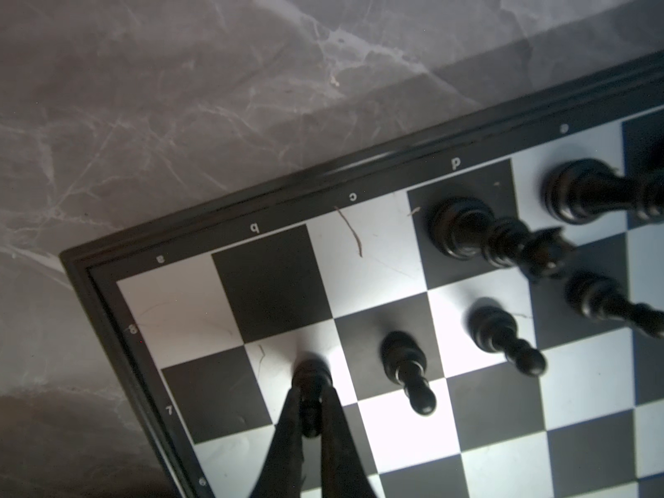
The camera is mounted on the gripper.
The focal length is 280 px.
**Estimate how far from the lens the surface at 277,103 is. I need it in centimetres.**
approximately 10.5 centimeters

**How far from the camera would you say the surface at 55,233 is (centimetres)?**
approximately 11.0 centimeters

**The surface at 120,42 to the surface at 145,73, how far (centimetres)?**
approximately 1.3 centimeters

